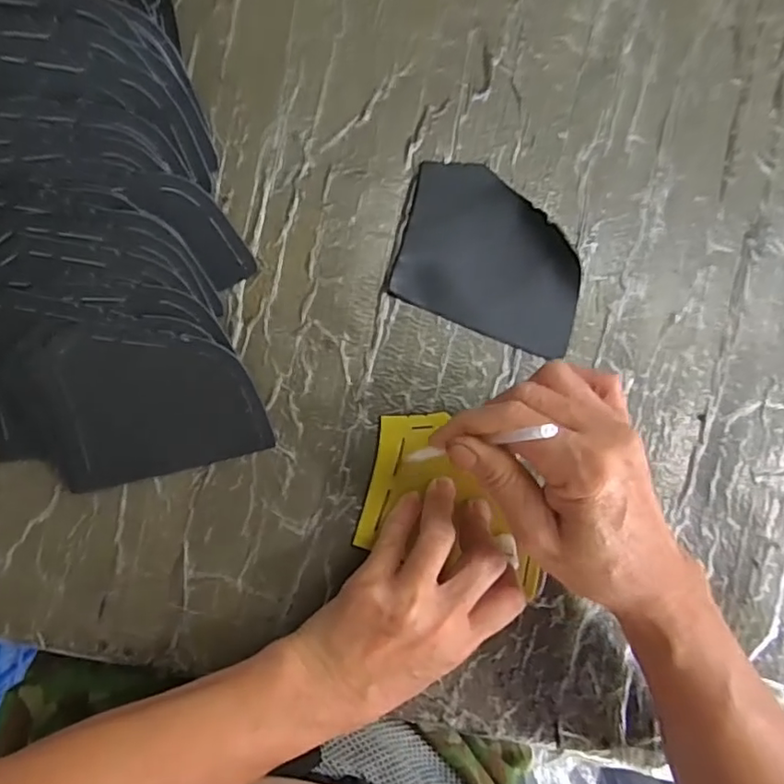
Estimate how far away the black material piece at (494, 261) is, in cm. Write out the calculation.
Edges: (403, 218), (580, 289)
Physical size ≈ 10.8 cm
Size in pixels = √((580 - 403)² + (289 - 218)²) = 191 px
Focal length ≈ 590 px
Depth = focal length × physical size / size in pixels = 590 × 10.8 / 191 = 33.4 cm
